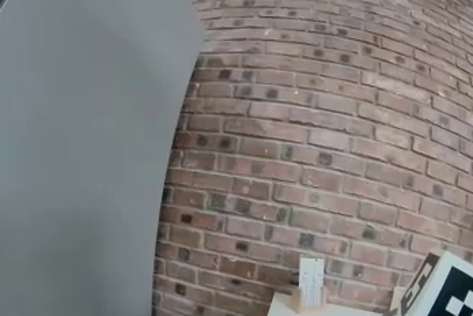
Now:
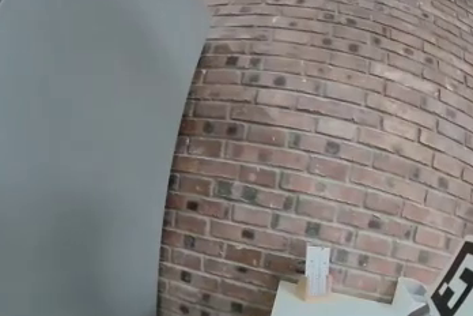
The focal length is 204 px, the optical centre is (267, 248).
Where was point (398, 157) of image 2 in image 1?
[392, 166]
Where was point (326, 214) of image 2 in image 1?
[320, 225]
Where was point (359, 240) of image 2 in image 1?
[354, 250]
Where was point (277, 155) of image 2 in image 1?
[270, 168]
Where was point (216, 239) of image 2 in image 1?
[210, 251]
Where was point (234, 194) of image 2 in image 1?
[227, 206]
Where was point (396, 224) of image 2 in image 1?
[390, 233]
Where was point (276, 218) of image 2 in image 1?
[269, 230]
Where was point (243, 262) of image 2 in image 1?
[237, 274]
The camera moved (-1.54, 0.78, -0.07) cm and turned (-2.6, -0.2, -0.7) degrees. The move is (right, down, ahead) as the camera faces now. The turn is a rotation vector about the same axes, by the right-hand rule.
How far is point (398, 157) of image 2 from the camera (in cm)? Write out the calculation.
Match in image 1: (392, 166)
Lens distortion: too large to triangulate
Depth ≈ 50.0 cm
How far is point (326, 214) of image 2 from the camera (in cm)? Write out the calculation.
Match in image 1: (320, 225)
Lens distortion: small
Corrected for the turn = (320, 225) rotated by (2.6, 0.2, 0.7) degrees = (321, 216)
Shift in x = 321 - 326 = -5 px, too small to triangulate
Depth ≈ 55.6 cm
